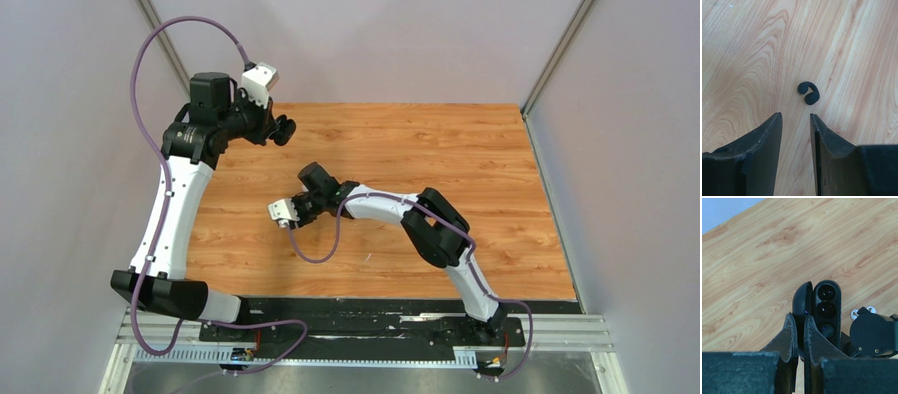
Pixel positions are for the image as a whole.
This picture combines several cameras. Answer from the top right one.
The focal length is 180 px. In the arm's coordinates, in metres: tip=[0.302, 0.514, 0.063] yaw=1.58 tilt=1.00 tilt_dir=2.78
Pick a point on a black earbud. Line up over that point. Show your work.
Black earbud: at (812, 97)
Spot straight below the gripper: (778, 114)
Error right in the picture ~ 0.039 m
Error up in the picture ~ 0.019 m
Picture right, in the arm's axes = (cos(yaw), sin(yaw)) = (cos(1.58), sin(1.58)) = (-0.009, 1.000)
Picture up, in the arm's axes = (-sin(yaw), cos(yaw)) = (-1.000, -0.009)
Move = error right * picture right + error up * picture up = 0.039 * (-0.009, 1.000) + 0.019 * (-1.000, -0.009) = (-0.019, 0.039) m
Goal = tip + move = (0.302, 0.514) + (-0.019, 0.039) = (0.283, 0.553) m
Length of the move = sqrt((-0.019)**2 + 0.039**2) = 0.043 m
Lined up before the move (within 0.02 m)? 0.043 >= 0.02, so no
